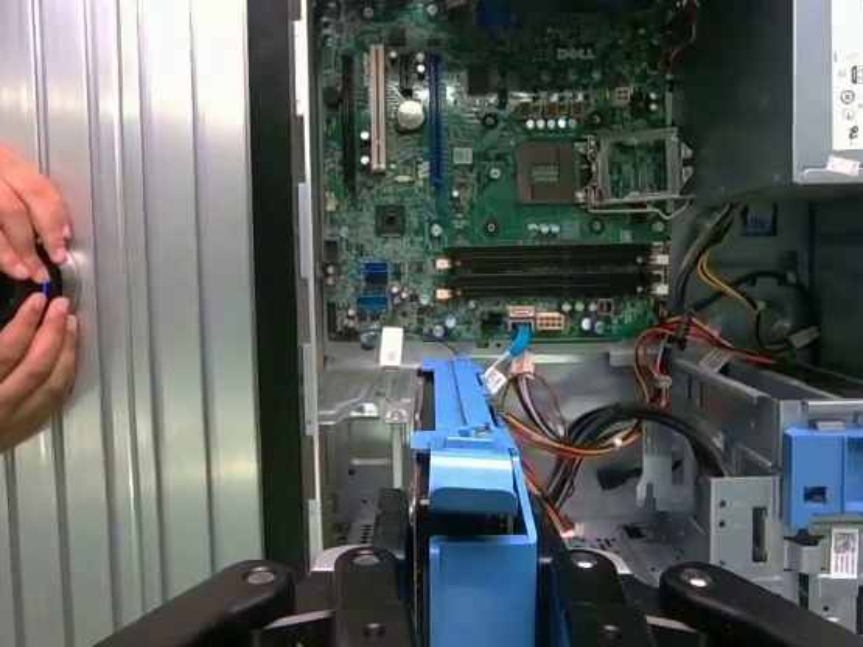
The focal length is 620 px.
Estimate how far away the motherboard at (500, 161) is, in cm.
43.9
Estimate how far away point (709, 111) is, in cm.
38.2
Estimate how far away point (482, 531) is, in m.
0.126
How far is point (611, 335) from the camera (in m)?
0.442
